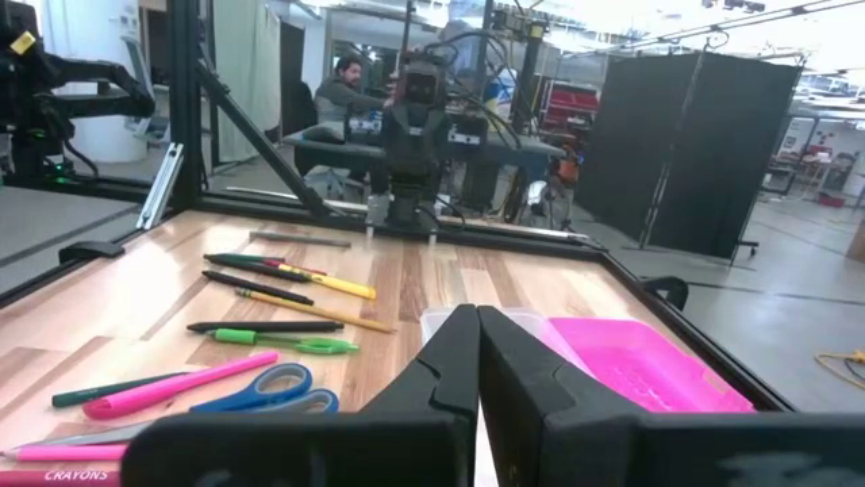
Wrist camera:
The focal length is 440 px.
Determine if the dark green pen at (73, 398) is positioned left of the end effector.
yes

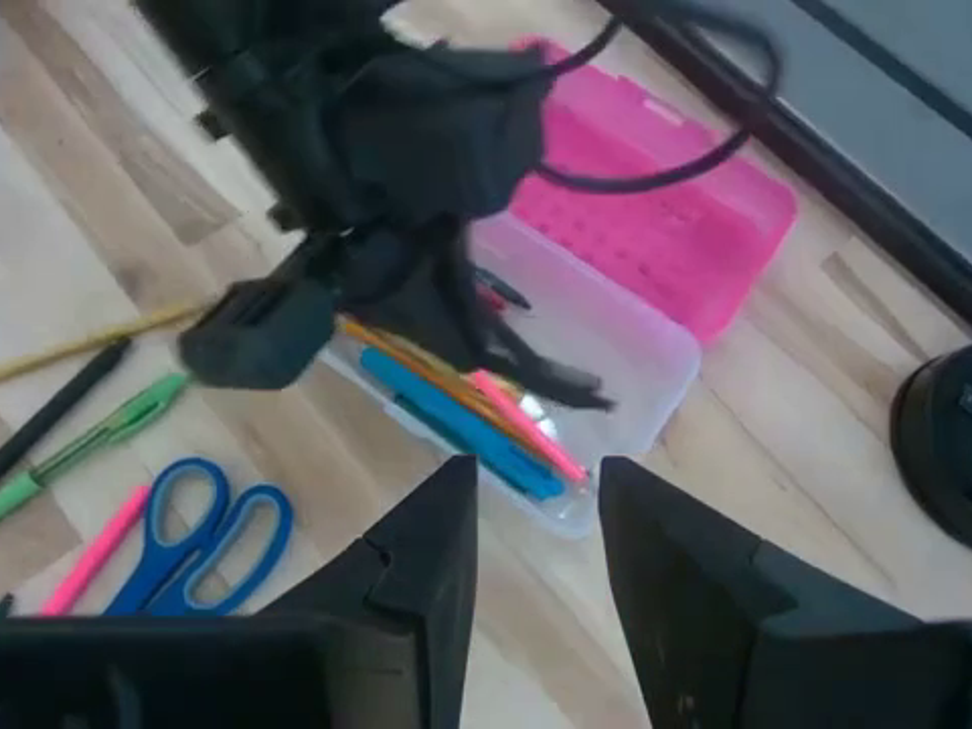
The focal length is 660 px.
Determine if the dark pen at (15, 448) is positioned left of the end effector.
yes

